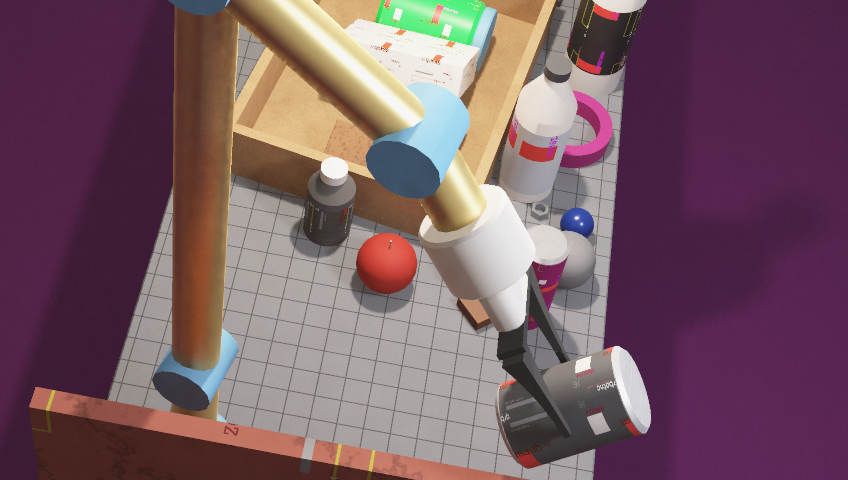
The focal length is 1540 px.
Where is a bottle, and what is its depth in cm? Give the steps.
Position in the image: (538, 133)
Opposite edges: (512, 120), (568, 136)
Size in pixels = sqrt((568 - 512)^2 + (136 - 120)^2) = 58 px
Actual size ≈ 6.6 cm
Depth = focal length * actual size / size in pixels = 1540 * 6.6 / 58 = 175.2 cm
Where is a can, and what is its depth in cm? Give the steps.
Position in the image: (585, 403)
Opposite edges: (500, 431), (643, 385)
Size in pixels = sqrt((643 - 500)^2 + (431 - 385)^2) = 150 px
Actual size ≈ 12.3 cm
Depth = focal length * actual size / size in pixels = 1540 * 12.3 / 150 = 126.3 cm
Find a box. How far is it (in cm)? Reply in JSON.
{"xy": [418, 55], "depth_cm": 179.8}
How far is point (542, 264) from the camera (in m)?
1.617
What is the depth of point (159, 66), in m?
2.886
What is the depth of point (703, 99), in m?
3.024
